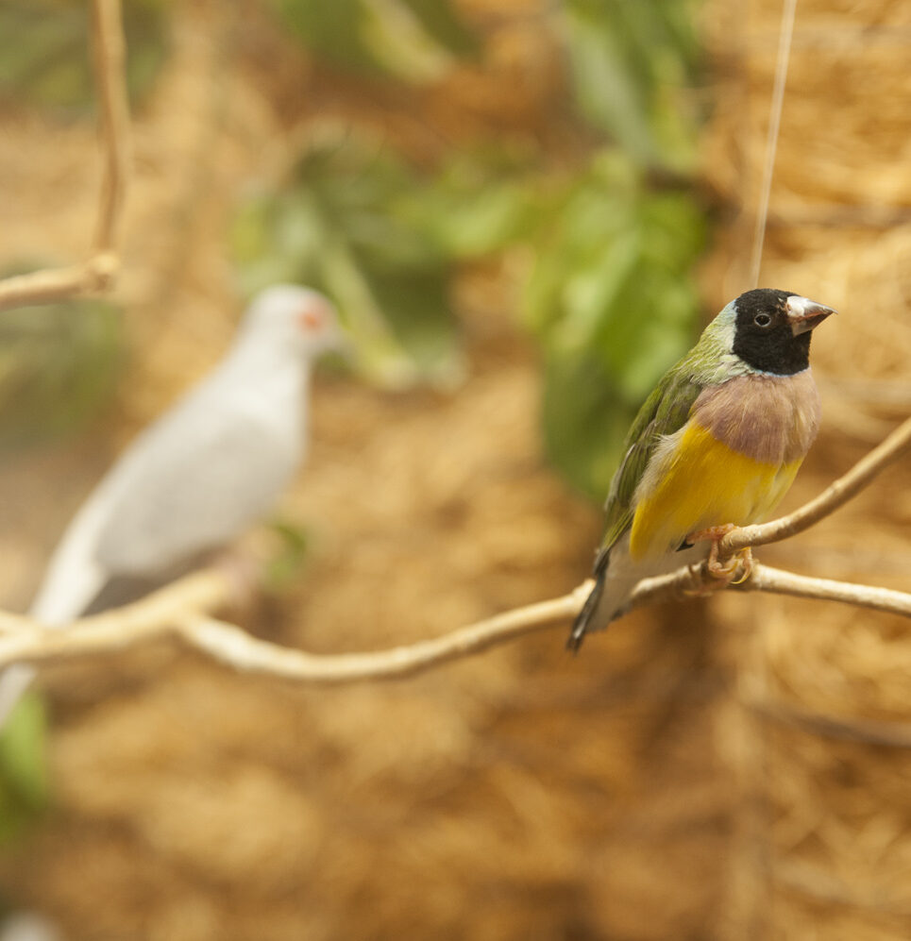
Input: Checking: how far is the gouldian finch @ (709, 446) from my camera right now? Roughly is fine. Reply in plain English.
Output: The distance from the camera to the gouldian finch @ (709, 446) is 0.36m.
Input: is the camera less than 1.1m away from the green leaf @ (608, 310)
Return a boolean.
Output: True
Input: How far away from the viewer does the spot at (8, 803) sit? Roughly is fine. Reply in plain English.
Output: Looking through the camera, the spot at (8, 803) is about 0.74m away.
